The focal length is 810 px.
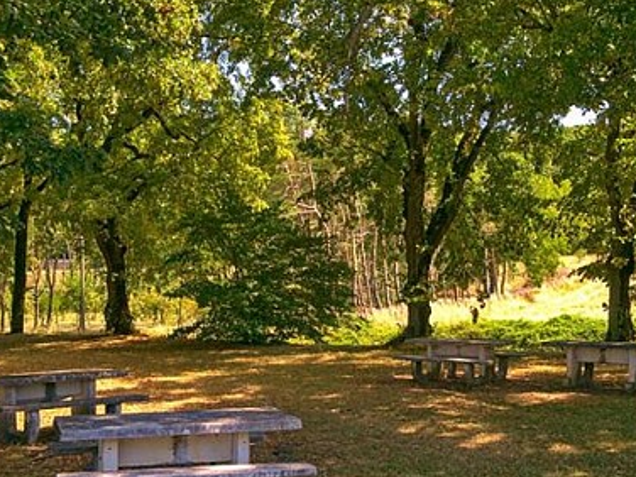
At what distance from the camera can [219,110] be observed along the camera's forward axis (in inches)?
806

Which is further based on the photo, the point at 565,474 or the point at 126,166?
the point at 126,166

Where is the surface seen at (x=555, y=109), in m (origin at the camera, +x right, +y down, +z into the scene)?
(3.97, -2.16, 13.58)

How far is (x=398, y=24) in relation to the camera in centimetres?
1672

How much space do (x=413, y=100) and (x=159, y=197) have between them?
24.3ft

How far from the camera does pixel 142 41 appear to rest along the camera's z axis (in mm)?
8670

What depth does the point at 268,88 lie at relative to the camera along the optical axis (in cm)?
1263

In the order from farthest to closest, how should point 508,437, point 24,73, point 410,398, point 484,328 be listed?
point 484,328
point 24,73
point 410,398
point 508,437

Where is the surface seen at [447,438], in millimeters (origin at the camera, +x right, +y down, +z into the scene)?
(1308, 2025, 8147)

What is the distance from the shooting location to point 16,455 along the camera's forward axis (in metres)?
7.59

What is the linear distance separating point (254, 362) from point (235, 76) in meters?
8.49

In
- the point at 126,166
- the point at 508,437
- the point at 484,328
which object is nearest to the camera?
the point at 508,437

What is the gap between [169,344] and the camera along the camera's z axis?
20995 mm

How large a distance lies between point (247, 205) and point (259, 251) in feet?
4.95

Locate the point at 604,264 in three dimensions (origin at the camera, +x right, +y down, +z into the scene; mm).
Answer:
(7036, 645, 19846)

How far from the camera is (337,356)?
1747 cm

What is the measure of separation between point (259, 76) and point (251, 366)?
612 centimetres

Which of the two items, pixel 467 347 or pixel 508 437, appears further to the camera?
pixel 467 347

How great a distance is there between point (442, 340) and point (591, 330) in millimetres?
15736

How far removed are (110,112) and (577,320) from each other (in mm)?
18278

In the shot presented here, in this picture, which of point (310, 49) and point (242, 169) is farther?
point (242, 169)

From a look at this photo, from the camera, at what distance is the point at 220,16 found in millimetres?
11991

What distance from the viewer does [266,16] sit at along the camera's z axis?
10.9m
